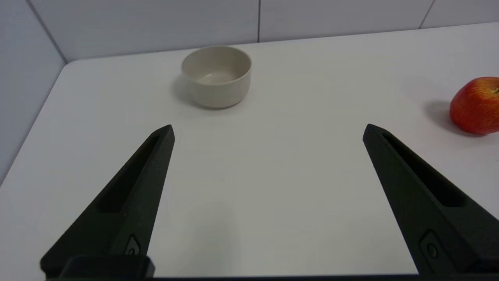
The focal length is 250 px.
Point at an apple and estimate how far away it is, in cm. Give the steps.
Location: (476, 105)
Edge pixels: (474, 79), (474, 134)
Apparent span = 134 - 79 = 55 px
Real span ≈ 8.0 cm
Distance = focal length · real span / apparent span = 250 · 8.0 / 55 = 36.4 cm
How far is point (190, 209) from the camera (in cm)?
29.6
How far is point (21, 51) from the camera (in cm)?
38.7
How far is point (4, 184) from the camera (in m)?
0.315
